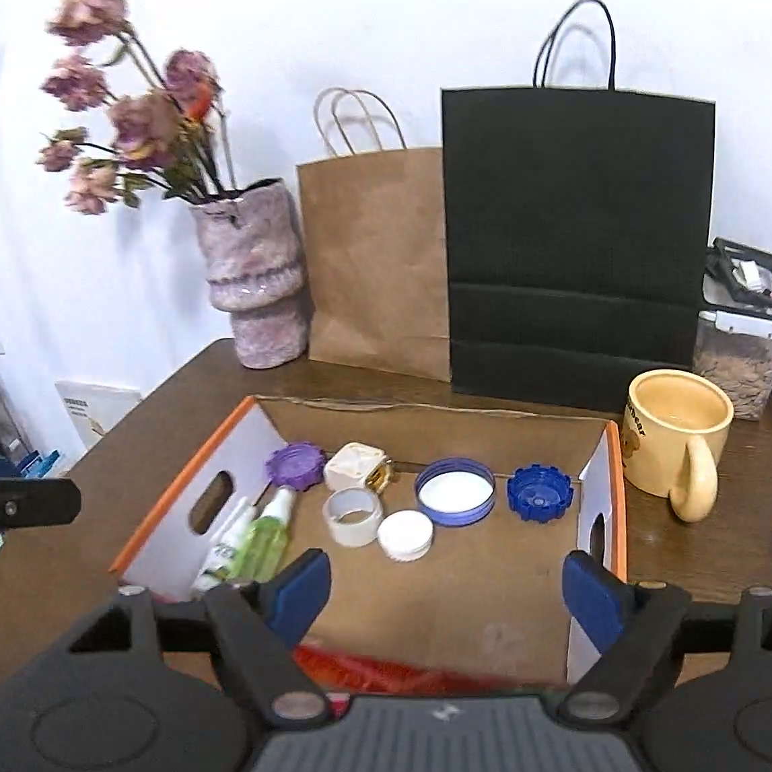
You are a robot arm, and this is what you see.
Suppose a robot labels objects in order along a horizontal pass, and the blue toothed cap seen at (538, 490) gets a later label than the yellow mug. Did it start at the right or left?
right
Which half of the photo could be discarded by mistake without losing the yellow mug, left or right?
left
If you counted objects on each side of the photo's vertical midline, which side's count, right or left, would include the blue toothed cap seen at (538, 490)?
right
